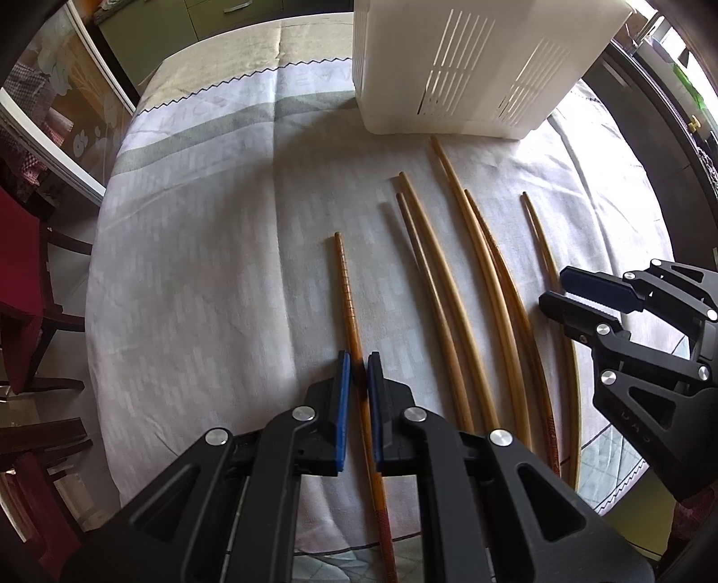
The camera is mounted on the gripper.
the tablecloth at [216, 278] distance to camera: 133 millimeters.
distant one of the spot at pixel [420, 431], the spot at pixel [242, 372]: The spot at pixel [242, 372].
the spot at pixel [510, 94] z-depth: 114 millimeters.
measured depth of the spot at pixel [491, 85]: 109 millimeters.
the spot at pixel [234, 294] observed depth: 132 millimeters.
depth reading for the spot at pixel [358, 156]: 151 millimeters.
